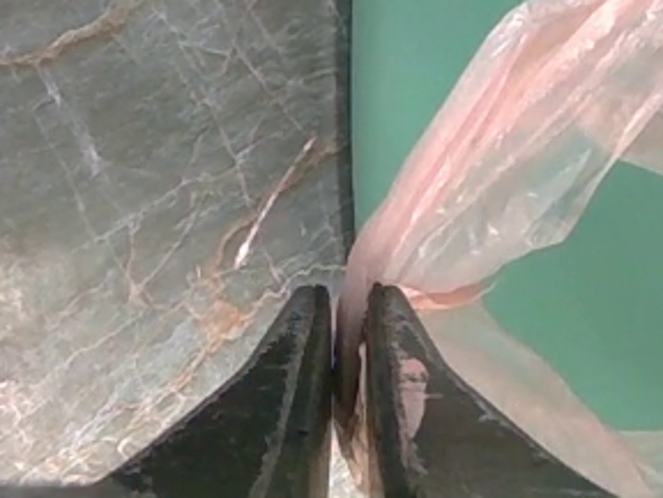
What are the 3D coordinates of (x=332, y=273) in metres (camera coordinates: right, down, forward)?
(0.000, 0.005, 0.237)

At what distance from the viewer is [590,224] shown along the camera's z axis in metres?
0.15

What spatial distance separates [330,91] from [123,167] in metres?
0.05

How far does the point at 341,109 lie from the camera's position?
0.23 meters

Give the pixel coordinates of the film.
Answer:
[657, 21]

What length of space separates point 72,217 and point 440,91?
2.96 inches

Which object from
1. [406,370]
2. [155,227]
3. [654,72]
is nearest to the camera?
[406,370]

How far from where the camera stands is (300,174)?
0.22 metres

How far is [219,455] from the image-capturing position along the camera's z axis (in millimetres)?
86

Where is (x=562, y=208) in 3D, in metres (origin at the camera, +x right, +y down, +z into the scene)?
(0.035, -0.006, 0.148)

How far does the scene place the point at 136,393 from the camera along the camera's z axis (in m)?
0.21

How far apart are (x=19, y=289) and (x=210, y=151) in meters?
0.05

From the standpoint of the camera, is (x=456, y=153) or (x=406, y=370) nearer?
(x=406, y=370)

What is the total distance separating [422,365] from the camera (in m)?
0.11

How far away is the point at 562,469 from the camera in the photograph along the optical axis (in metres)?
0.08

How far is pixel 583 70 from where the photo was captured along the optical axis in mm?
140

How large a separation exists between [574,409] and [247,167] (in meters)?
0.09

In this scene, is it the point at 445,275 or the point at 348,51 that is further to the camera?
the point at 348,51
